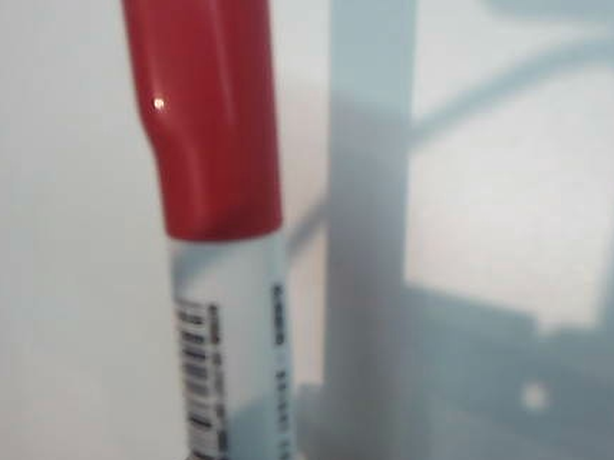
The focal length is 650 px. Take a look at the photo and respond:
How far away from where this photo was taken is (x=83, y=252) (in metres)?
0.148

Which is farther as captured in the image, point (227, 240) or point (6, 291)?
point (6, 291)

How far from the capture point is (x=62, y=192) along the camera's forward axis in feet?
0.487

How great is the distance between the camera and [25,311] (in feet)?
0.529

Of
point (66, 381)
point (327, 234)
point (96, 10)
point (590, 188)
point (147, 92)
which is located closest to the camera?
point (147, 92)

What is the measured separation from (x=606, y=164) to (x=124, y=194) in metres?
0.093

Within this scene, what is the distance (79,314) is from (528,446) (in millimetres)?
102

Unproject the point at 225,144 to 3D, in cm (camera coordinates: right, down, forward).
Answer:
(-0.9, -0.9, 7.1)

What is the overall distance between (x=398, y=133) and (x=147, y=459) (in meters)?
0.094

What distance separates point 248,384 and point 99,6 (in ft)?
0.302

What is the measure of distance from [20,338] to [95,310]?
0.097 ft

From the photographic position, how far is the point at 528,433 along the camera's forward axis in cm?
10.2

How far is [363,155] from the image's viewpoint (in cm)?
11.0

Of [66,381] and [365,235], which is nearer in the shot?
[365,235]

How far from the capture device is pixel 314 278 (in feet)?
0.387

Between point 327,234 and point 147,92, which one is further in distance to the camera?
point 327,234

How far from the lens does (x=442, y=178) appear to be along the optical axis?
0.339ft

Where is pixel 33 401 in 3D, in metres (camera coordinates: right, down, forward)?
(-0.069, 0.043, 0.165)

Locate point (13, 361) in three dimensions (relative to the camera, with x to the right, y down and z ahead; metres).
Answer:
(-0.074, 0.034, 0.167)

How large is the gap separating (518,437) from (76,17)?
118 millimetres

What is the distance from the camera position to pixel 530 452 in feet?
0.335

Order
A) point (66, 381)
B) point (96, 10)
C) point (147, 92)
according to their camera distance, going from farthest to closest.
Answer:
point (66, 381) → point (96, 10) → point (147, 92)

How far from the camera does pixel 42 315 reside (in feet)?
0.519
